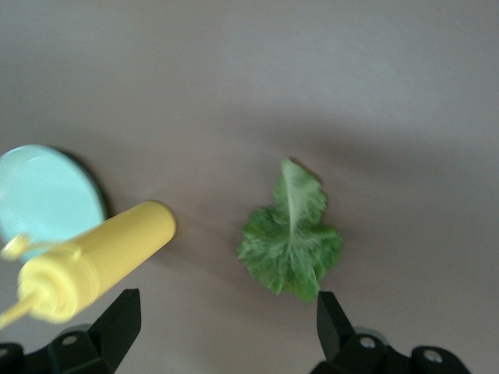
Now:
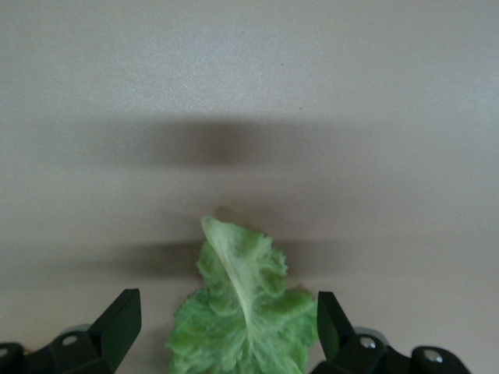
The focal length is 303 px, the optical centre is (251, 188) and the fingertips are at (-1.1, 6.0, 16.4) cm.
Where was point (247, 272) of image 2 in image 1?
[298, 199]
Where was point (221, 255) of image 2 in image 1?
[286, 184]
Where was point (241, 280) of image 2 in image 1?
[294, 202]
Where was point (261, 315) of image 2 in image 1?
[300, 230]
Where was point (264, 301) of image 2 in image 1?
[305, 223]
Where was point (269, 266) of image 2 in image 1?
[314, 200]
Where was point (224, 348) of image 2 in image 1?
[272, 243]
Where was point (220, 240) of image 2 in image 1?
[288, 173]
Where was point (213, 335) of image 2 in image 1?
[269, 235]
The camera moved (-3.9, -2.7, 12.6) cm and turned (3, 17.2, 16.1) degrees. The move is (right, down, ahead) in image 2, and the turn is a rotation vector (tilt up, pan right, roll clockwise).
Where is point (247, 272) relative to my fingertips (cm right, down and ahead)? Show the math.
Same point in image 1: (298, 199)
Lens distortion: small
Corrected for the turn = (298, 199) rotated by (-3, -17.2, -16.1) degrees = (211, 214)
Disparity in y = 214 − 272 = -58 px
Pixels from centre = 214 − 188 = 26 px
Depth = (focal length × move down − pixels from centre × move ahead) / disparity = (303 × (-2.7) − 26 × 12.6) / (-58) = (-818.1 − 327.6) / (-58) = -1145.7 / (-58) = 19.8 cm
Right of the camera = (x − centre x) × depth / focal length = (247 − 251) × 19.8 / 303 = -0.3 cm
Down from the camera = (y − centre y) × depth / focal length = (272 − 188) × 19.8 / 303 = 5.5 cm
From the fingertips = (right, down, depth) − fingertips = (-0.3, 5.5, 19.8) − (-1.1, 6.0, 16.4) = (0.8, -0.5, 3.4) cm
Between the fingers? no
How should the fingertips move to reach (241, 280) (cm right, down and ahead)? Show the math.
Same point in image 1: (294, 202)
Lens distortion: small
Corrected for the turn = (294, 202) rotated by (-3, -17.2, -16.1) degrees = (208, 218)
Disparity in y = 218 − 280 = -62 px
Pixels from centre = 218 − 188 = 30 px
Depth = (focal length × move down − pixels from centre × move ahead) / disparity = (303 × (-2.7) − 30 × 12.6) / (-62) = (-818.1 − 378) / (-62) = -1196.1 / (-62) = 19.3 cm
Right of the camera = (x − centre x) × depth / focal length = (241 − 251) × 19.3 / 303 = -0.6 cm
Down from the camera = (y − centre y) × depth / focal length = (280 − 188) × 19.3 / 303 = 5.9 cm
From the fingertips = (right, down, depth) − fingertips = (-0.6, 5.9, 19.3) − (-1.1, 6.0, 16.4) = (0.5, -0.1, 2.9) cm
Between the fingers? no
